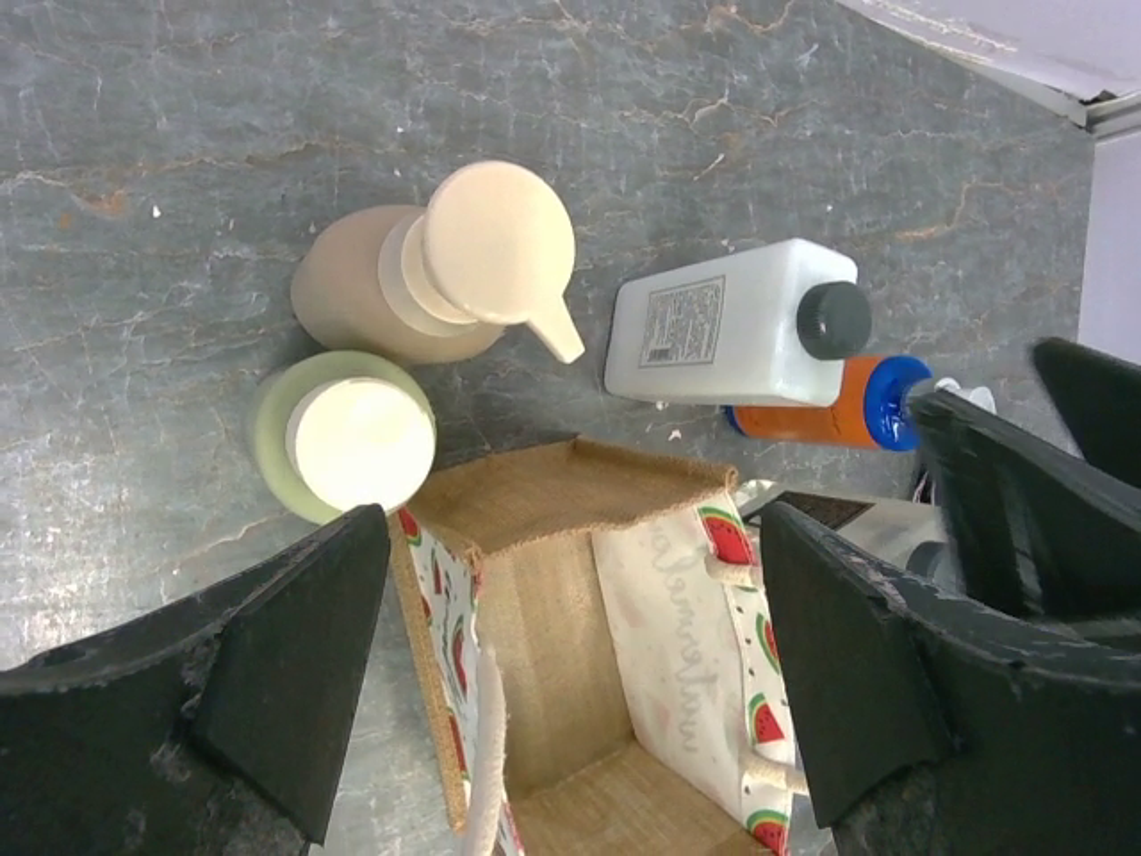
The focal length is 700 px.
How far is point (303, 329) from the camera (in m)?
0.37
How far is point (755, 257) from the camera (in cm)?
33.6
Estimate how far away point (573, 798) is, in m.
0.43
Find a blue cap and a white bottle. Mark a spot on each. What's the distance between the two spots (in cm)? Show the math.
Blue cap: pixel (885, 396), depth ≈ 39.0 cm
White bottle: pixel (762, 325), depth ≈ 32.4 cm
Offset across the image ≈ 9.2 cm
Depth offset = 39.0 - 32.4 = 6.6 cm
Distance = √(offset across the image² + depth offset²) = √(9.2² + 6.6²) = 11.3 cm
